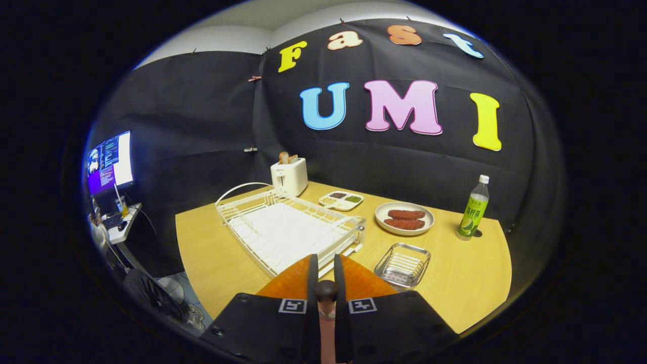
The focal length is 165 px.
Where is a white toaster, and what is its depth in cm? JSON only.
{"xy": [288, 175], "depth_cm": 66.7}
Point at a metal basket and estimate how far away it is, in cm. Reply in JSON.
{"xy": [402, 265], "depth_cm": 26.9}
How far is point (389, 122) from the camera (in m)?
0.638
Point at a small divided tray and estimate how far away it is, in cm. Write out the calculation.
Pixel: (340, 200)
Edges: (321, 197), (359, 204)
Span in the image = √((359 − 321)² + (204 − 197)²) = 39 px
Real span ≈ 15.9 cm
Depth = focal length × real span ÷ span in the image = 165 × 15.9 ÷ 39 = 67.3 cm
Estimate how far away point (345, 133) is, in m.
0.766
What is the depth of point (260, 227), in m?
0.470
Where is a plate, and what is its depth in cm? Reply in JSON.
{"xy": [406, 227], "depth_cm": 43.2}
